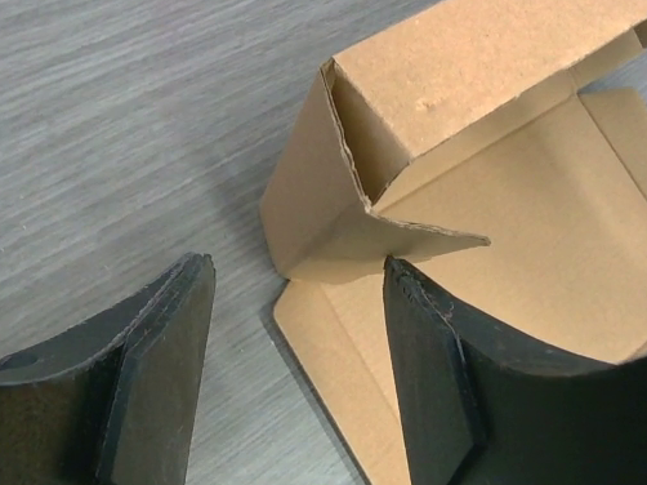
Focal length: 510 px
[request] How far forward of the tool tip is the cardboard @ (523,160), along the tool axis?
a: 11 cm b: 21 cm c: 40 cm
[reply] a
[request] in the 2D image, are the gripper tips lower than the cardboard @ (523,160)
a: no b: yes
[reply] b
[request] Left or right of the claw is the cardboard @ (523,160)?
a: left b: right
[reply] b
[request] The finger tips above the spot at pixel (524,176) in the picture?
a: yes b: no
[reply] b
